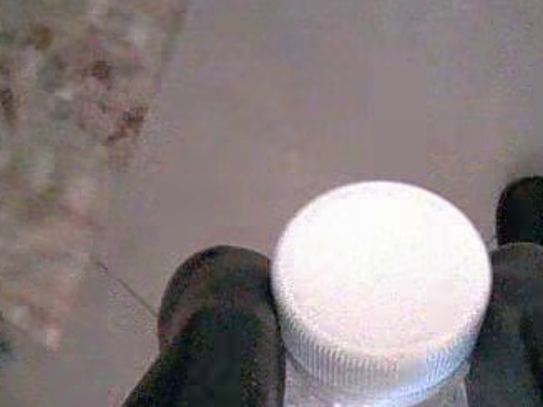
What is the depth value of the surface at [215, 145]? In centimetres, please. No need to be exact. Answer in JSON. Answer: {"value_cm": 70}
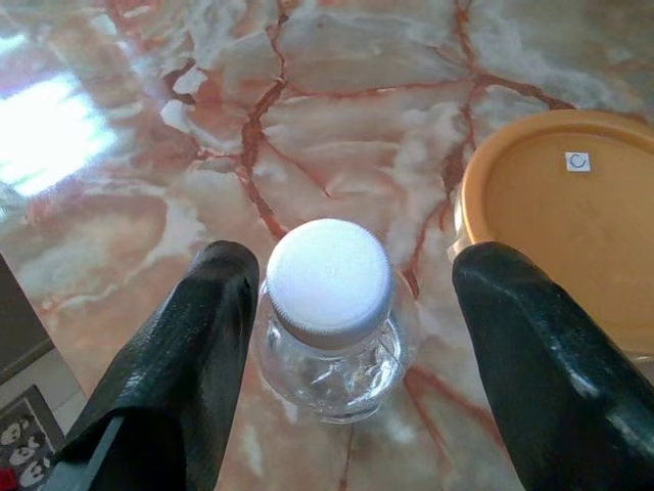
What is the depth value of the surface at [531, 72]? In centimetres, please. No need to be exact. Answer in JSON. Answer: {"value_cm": 32}
